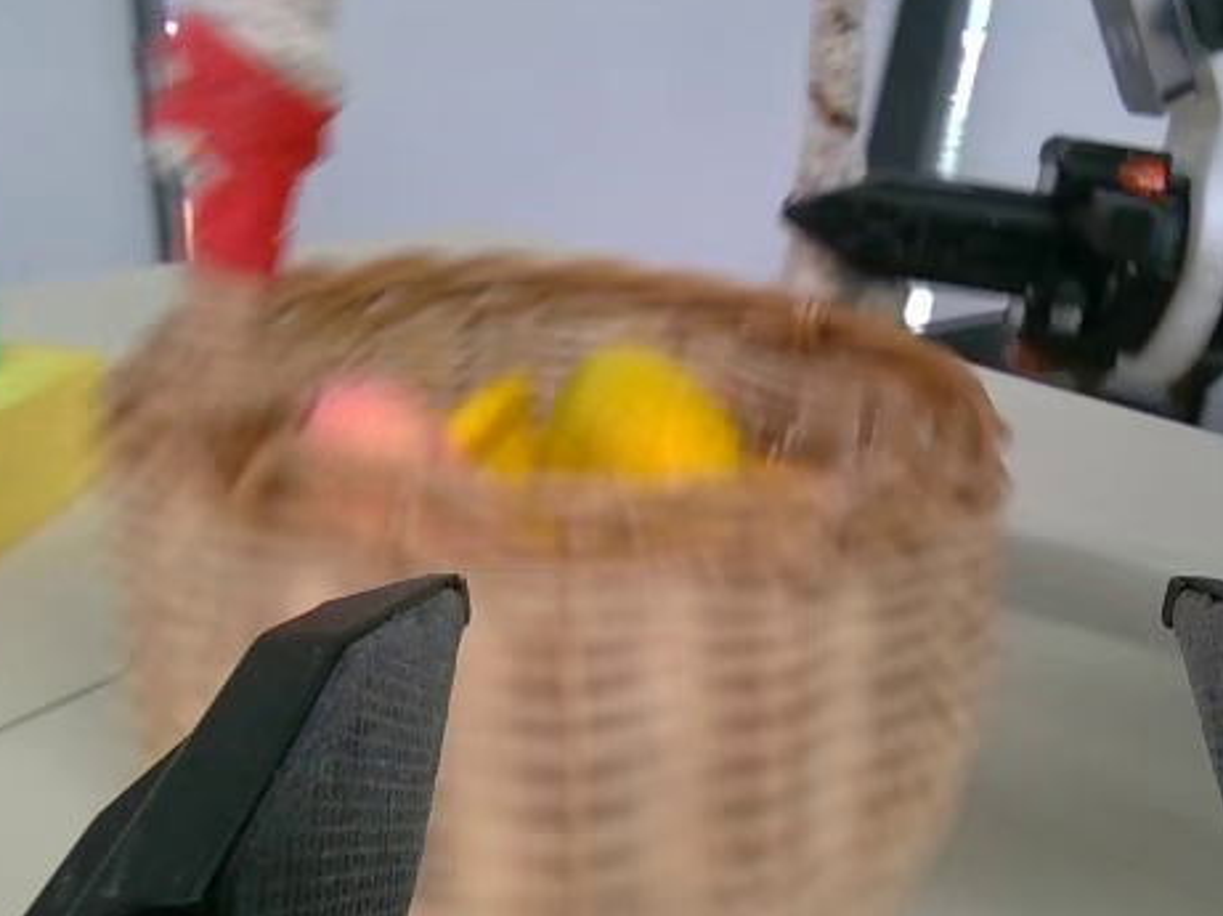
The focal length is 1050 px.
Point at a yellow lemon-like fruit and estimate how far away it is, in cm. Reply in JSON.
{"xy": [632, 415], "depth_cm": 26.1}
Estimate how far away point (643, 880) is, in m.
0.187
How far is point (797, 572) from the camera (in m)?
0.175
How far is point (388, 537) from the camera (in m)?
0.162
